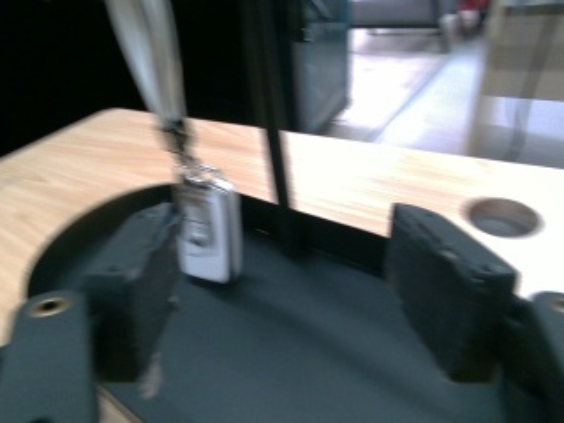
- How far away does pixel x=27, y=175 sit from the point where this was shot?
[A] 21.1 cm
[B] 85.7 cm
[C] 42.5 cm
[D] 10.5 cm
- [C] 42.5 cm
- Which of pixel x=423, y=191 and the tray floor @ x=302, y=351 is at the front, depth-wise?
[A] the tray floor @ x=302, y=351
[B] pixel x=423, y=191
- [A] the tray floor @ x=302, y=351
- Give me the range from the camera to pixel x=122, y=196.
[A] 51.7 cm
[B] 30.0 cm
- [B] 30.0 cm
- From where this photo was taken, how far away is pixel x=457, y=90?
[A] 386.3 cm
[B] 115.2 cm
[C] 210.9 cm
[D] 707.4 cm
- [C] 210.9 cm
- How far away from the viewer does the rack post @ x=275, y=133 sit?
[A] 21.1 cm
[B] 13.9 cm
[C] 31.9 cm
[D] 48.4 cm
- [A] 21.1 cm
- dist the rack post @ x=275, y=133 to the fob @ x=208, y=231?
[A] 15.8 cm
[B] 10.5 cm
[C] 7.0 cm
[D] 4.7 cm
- [C] 7.0 cm
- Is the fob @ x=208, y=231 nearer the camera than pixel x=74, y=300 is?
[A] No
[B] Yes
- [A] No
